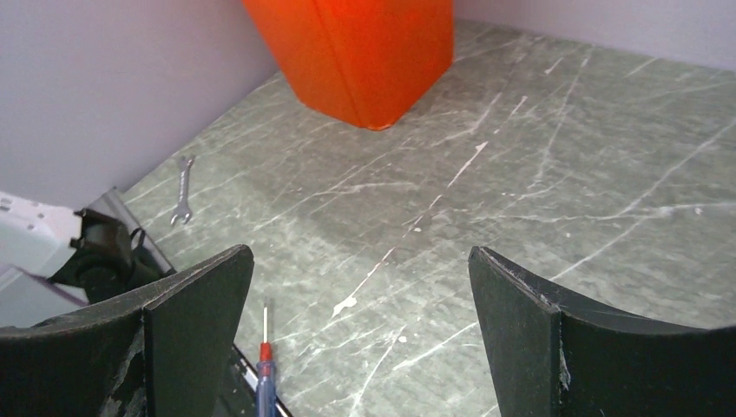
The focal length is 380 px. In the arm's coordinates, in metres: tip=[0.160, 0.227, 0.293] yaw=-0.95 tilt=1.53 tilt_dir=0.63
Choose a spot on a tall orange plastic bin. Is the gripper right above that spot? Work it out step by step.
Tall orange plastic bin: pixel (361, 51)
Where the gripper would land: (446, 399)
Gap right in the picture ≈ -0.052 m
Gap up in the picture ≈ 0.401 m
Picture right, in the arm's axes = (cos(yaw), sin(yaw)) = (cos(-0.95), sin(-0.95)) = (0.582, -0.813)
Picture up, in the arm's axes = (-sin(yaw), cos(yaw)) = (0.813, 0.582)
Move = gap right × picture right + gap up × picture up = -0.052 × (0.582, -0.813) + 0.401 × (0.813, 0.582) = (0.296, 0.276) m
Goal = tip + move = (0.160, 0.227) + (0.296, 0.276) = (0.456, 0.503) m
Distance to move = √(0.296² + 0.276²) = 0.405 m
Lined up (within 0.02 m)? 0.405 ≥ 0.02, so no
